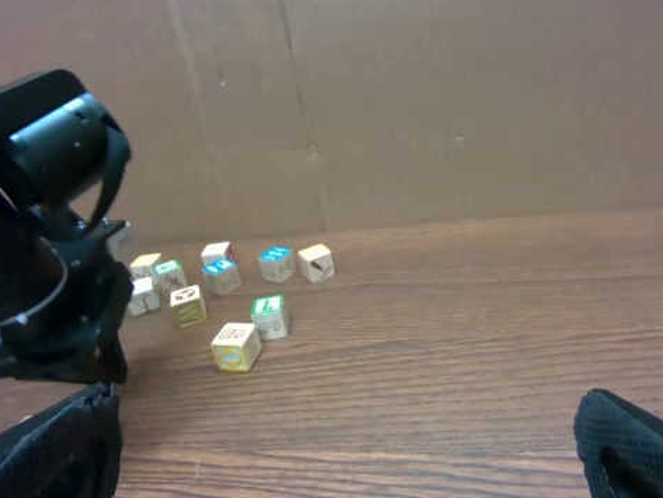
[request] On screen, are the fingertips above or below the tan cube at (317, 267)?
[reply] Below
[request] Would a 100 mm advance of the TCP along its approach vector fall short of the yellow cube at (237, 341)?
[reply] Yes
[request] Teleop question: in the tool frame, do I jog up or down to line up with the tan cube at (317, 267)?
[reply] down
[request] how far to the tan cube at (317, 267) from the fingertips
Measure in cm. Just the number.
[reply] 42.8
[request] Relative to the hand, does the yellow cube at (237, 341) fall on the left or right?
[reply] left
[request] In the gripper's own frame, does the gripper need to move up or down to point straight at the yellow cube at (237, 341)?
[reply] down
